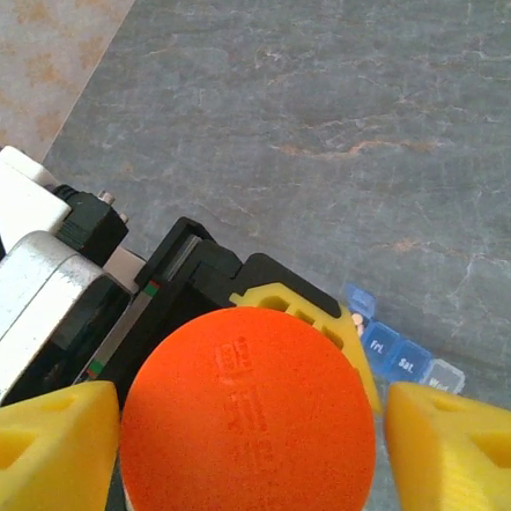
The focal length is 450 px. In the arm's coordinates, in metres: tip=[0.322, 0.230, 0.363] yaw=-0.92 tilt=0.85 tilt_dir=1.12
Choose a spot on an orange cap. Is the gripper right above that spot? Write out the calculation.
Orange cap: pixel (247, 415)
Where the gripper would land: (252, 403)
Gap right in the image ≈ 0.003 m
Gap up in the image ≈ -0.002 m
Image right, in the arm's axes = (cos(yaw), sin(yaw)) = (cos(-0.92), sin(-0.92)) = (0.606, -0.796)
Image up, in the arm's axes = (-sin(yaw), cos(yaw)) = (0.796, 0.606)
Move = gap right * image right + gap up * image up = 0.003 * (0.606, -0.796) + (-0.002) * (0.796, 0.606) = (0.000, -0.004) m
Target = tip + move = (0.322, 0.230) + (0.000, -0.004) = (0.322, 0.226) m
Distance to move = sqrt(0.000^2 + (-0.004)^2) = 0.004 m
Lined up (within 0.02 m)? 0.004 < 0.02, so yes
